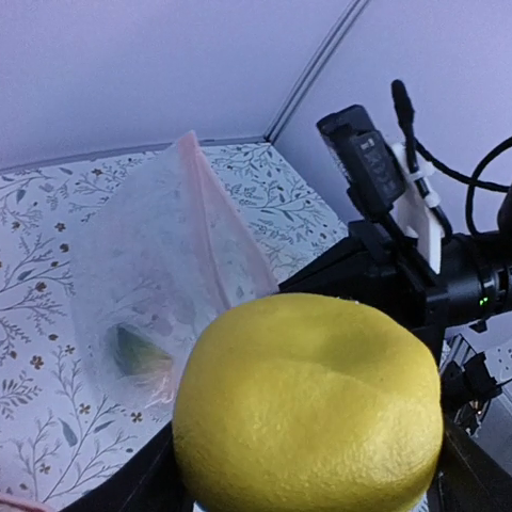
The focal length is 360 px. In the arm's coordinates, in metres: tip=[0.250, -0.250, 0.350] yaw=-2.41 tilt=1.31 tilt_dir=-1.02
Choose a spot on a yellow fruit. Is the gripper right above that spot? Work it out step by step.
Yellow fruit: pixel (308, 404)
Where the gripper would land: (310, 435)
Gap right in the image: about -0.019 m
Gap up in the image: about -0.005 m, after correcting for the viewing angle (in raw pixels, the point is above the landing spot)
Image right, in the arm's axes = (cos(yaw), sin(yaw)) = (cos(-2.41), sin(-2.41)) = (-0.744, -0.668)
Image up, in the arm's axes = (-sin(yaw), cos(yaw)) = (0.668, -0.744)
Move = gap right * image right + gap up * image up = -0.019 * (-0.744, -0.668) + (-0.005) * (0.668, -0.744) = (0.011, 0.016) m
Target = tip + move = (0.250, -0.250) + (0.011, 0.016) = (0.261, -0.234) m
Distance to move = sqrt(0.011^2 + 0.016^2) = 0.019 m
Lined up (within 0.02 m)? 0.019 < 0.02, so yes
